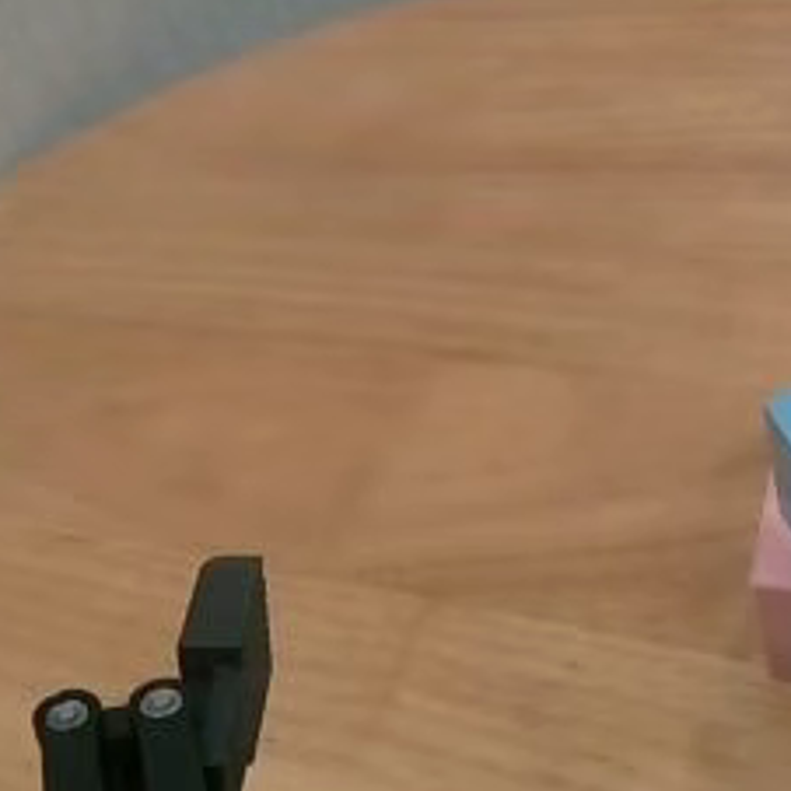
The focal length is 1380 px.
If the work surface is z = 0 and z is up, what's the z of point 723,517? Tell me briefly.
It's 0.0 cm up.

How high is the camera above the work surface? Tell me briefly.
It's 24.6 cm up.

